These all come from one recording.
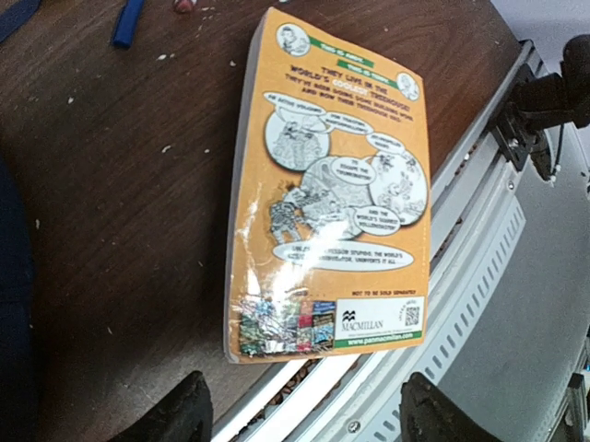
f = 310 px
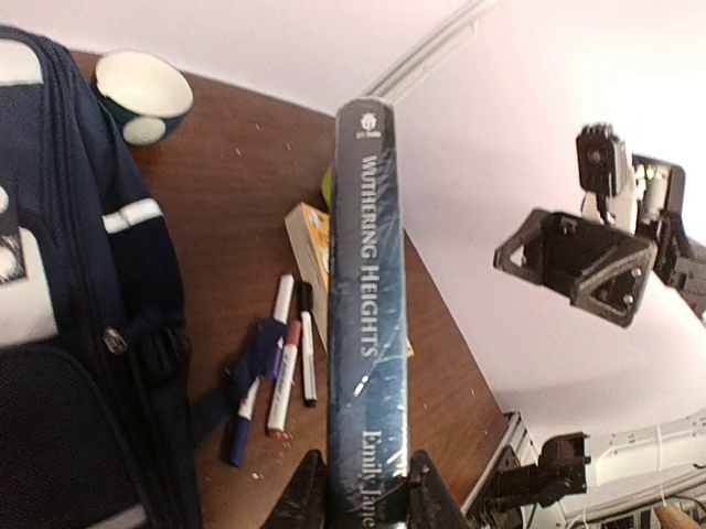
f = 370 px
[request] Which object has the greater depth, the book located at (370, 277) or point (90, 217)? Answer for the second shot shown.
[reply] point (90, 217)
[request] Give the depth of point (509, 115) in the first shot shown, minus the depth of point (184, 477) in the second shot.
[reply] 0.09 meters
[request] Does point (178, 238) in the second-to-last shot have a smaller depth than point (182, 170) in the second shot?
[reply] yes
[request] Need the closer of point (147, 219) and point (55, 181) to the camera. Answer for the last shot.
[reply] point (55, 181)
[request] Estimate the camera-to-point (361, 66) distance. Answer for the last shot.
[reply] 0.66 meters
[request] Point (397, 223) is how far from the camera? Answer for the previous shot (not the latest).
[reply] 0.18 meters
